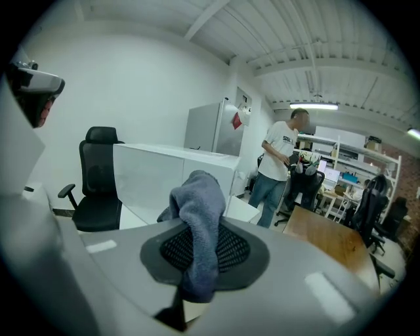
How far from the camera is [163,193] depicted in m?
0.216

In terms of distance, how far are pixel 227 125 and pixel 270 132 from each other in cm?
58.4

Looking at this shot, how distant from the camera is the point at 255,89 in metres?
1.648

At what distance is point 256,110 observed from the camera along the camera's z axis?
182.1 centimetres

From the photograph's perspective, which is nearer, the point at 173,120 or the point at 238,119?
the point at 238,119

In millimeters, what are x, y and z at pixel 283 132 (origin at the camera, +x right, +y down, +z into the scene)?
(868, -404, 975)

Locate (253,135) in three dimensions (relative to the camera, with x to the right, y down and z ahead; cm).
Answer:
(93.1, -63.9, 193.9)

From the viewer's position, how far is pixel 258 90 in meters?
1.720

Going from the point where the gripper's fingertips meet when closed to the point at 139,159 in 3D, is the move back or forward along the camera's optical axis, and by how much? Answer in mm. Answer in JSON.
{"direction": "forward", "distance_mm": 128}

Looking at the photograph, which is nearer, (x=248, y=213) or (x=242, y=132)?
(x=248, y=213)

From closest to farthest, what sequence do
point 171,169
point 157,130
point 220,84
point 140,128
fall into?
point 171,169
point 140,128
point 157,130
point 220,84

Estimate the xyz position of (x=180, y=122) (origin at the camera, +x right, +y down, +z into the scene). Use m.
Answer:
(-0.384, -0.592, 1.237)

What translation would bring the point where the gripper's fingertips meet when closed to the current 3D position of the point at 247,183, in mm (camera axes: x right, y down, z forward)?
(1076, 422, 2535)

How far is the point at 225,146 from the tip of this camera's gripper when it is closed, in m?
0.946

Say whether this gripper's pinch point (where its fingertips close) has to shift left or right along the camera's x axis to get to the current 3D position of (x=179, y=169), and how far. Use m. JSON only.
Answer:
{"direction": "left", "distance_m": 0.052}

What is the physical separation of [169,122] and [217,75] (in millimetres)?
1197

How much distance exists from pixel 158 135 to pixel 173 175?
3.761 ft

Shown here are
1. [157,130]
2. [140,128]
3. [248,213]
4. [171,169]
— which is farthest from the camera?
[157,130]

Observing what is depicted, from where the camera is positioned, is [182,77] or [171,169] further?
[182,77]

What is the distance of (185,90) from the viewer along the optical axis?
44.99 inches

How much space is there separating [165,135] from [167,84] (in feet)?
2.215

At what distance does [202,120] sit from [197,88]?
694 mm

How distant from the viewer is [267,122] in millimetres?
2694

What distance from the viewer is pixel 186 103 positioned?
1.209m

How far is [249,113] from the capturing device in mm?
1682

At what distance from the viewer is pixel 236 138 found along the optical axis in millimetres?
1107

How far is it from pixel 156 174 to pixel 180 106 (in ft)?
4.208
